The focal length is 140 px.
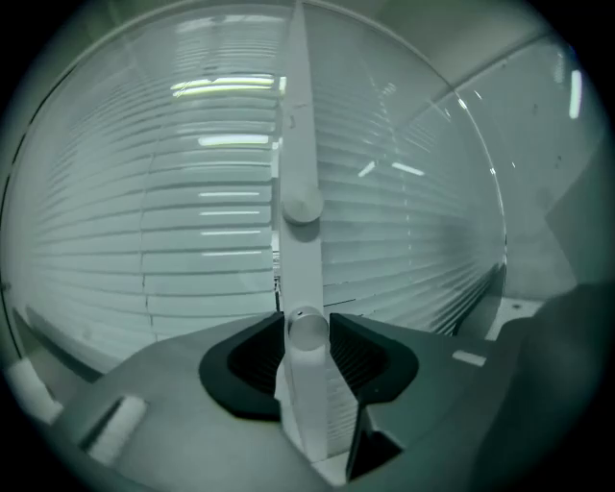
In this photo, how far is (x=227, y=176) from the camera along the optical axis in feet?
0.342

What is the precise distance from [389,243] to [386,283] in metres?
0.046

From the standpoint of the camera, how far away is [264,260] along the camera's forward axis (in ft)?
0.369

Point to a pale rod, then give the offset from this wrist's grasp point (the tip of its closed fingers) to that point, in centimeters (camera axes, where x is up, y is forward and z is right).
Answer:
(307, 370), offset (-5.2, -1.2, -0.8)

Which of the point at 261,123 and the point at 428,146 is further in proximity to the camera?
the point at 428,146

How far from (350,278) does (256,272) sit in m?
0.087

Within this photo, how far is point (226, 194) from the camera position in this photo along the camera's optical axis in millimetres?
105

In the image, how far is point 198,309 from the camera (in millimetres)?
95

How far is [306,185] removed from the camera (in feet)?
0.295

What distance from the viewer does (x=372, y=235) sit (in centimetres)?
14.7

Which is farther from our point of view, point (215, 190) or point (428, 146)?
point (428, 146)

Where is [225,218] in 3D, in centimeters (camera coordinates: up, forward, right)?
(2.0, 10.5, -6.5)

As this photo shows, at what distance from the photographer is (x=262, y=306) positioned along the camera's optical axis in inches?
4.33

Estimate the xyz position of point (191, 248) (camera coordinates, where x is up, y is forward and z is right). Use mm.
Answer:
(-3, 97, -91)

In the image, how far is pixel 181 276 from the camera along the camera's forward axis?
92mm

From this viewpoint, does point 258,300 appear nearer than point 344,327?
No

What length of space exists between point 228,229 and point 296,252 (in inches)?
2.27

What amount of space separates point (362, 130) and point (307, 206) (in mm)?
163
